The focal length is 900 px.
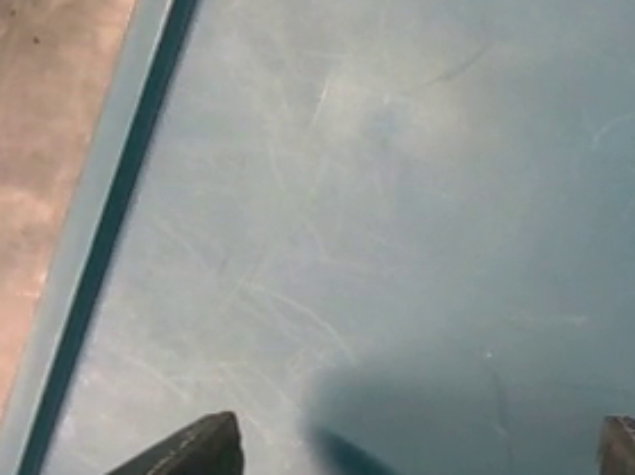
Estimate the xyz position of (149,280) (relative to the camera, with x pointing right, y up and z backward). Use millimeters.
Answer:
(-32, -9, -181)

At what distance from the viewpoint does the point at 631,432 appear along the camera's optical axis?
4.96 inches

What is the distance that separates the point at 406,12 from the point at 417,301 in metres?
0.05

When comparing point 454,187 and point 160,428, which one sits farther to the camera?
point 160,428

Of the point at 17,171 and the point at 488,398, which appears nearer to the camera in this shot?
the point at 488,398

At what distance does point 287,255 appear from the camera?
16.9 centimetres

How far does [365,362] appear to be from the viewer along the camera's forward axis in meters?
0.16

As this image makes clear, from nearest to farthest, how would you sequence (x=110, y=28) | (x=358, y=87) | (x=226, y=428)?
(x=226, y=428) < (x=358, y=87) < (x=110, y=28)

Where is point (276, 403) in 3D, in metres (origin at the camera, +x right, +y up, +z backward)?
(-0.007, -0.031, -0.169)

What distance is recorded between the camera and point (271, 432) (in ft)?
0.55

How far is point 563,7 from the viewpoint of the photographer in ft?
0.50

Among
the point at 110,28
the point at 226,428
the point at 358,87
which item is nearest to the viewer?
the point at 226,428

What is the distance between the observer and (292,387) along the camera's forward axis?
16.8 cm

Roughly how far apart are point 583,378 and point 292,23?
0.273 feet

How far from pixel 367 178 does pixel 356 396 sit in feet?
0.13

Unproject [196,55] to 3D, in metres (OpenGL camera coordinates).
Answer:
(-0.022, 0.034, -0.178)

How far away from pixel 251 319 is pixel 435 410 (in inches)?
1.55

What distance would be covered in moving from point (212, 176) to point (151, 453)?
0.07 m

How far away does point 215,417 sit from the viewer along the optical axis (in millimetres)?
148

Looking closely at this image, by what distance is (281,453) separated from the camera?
0.17 meters

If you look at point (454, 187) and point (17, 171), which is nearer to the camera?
point (454, 187)

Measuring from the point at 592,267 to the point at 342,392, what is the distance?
0.05m

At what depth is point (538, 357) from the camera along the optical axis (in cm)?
15.0
